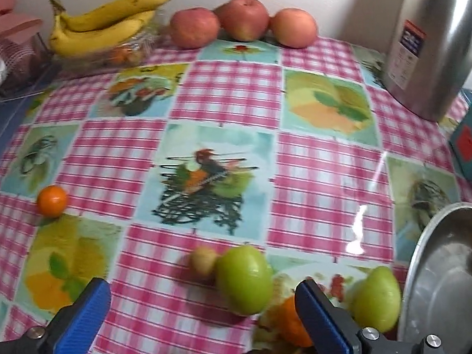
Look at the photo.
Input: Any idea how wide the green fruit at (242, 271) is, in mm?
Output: 38 mm
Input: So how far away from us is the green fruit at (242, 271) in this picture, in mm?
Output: 160 mm
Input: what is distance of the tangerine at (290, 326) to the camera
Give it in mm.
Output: 148 mm
